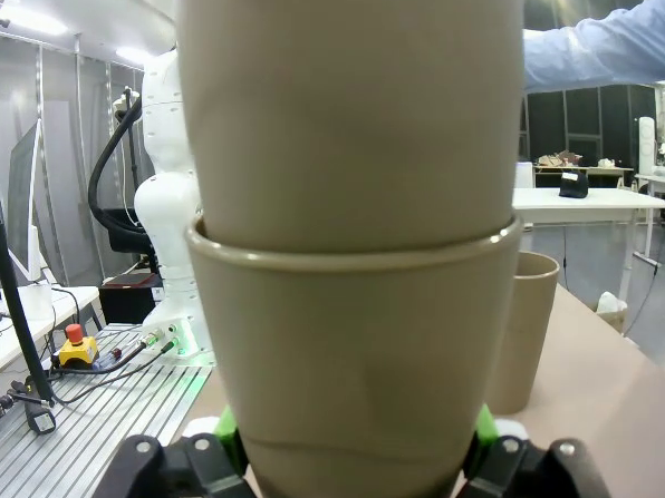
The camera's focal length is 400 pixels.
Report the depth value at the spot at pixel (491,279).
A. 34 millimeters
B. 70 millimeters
B. 70 millimeters
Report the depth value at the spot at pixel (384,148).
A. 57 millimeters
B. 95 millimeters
A. 57 millimeters
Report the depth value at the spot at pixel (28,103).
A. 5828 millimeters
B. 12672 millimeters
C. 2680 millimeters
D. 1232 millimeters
C. 2680 millimeters
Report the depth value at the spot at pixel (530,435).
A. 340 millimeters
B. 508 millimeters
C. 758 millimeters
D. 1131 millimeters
A. 340 millimeters
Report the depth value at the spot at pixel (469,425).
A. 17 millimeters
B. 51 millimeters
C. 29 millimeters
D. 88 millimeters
D. 88 millimeters
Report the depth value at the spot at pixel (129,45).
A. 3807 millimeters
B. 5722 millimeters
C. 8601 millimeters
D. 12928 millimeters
A. 3807 millimeters
